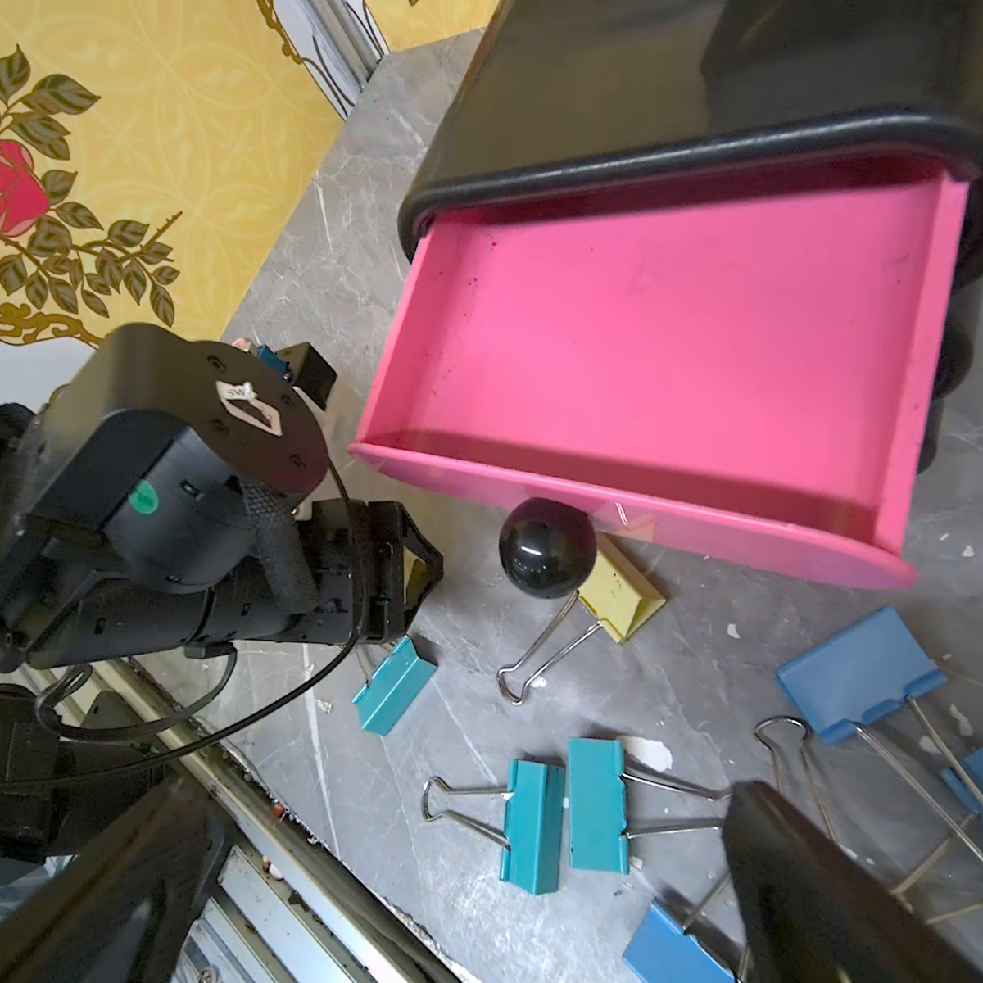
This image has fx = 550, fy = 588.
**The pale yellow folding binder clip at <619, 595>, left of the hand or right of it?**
Right.

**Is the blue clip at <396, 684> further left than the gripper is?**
Yes.

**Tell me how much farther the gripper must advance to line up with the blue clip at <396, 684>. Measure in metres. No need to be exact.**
0.18 m.

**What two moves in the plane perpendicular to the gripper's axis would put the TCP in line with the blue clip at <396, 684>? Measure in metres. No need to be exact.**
Left 0.04 m, down 0.15 m.

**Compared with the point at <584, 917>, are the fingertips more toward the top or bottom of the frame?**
Top.

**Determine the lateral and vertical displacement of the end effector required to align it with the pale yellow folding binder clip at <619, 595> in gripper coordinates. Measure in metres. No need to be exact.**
Right 0.08 m, down 0.08 m.

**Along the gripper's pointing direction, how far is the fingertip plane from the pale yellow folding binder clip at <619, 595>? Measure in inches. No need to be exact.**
7 in.

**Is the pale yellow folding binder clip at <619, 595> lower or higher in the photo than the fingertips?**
Higher.

